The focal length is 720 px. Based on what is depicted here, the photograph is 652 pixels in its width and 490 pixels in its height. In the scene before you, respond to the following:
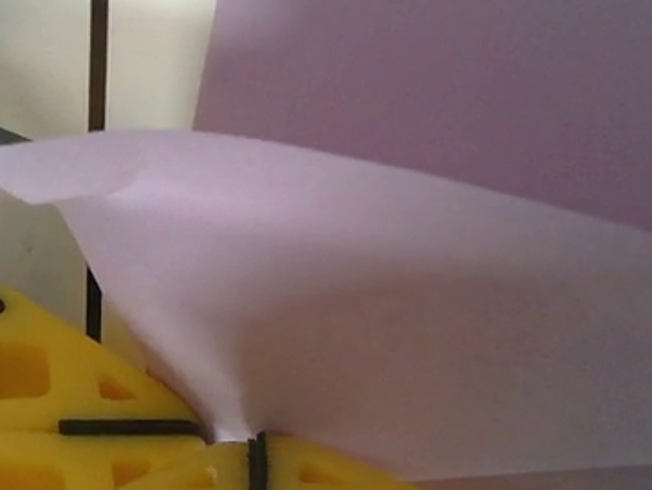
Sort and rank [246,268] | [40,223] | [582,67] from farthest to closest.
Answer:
[40,223] > [246,268] > [582,67]

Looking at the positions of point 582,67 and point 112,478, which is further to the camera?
point 112,478

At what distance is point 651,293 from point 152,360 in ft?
0.23

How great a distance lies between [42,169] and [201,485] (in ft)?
0.19

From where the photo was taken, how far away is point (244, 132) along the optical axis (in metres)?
0.09

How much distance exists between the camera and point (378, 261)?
0.08m

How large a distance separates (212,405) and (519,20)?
65 millimetres

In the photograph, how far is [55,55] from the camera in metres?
0.11

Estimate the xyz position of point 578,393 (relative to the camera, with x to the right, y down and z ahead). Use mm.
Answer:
(25, 15, 76)

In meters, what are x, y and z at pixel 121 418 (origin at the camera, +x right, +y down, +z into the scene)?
(-0.029, 0.025, 0.100)

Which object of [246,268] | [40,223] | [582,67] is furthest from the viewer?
[40,223]

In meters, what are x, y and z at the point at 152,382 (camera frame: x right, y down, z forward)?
(-0.027, 0.021, 0.109)

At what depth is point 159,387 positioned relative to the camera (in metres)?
0.11

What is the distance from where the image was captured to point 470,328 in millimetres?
79

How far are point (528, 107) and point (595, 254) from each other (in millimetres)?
16

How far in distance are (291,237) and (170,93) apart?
29mm

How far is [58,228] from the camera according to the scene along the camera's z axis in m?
0.12

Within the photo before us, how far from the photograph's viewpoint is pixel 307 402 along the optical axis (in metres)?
0.09

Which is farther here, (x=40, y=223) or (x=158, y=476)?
(x=40, y=223)

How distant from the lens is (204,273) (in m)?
0.09

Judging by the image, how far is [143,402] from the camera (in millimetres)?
105

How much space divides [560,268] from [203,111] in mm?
50

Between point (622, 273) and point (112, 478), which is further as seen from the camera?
point (112, 478)
